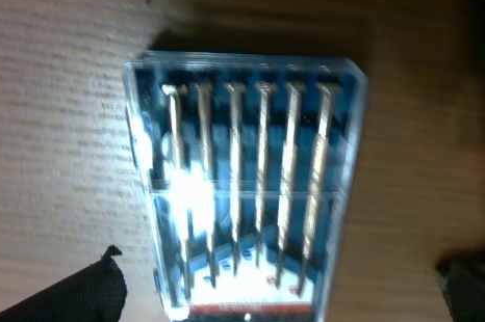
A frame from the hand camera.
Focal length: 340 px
**move needed by the fingertips to reach the shiny metal bar at 296,87, gripper frame**
4 mm right; 48 mm up; 35 mm forward.

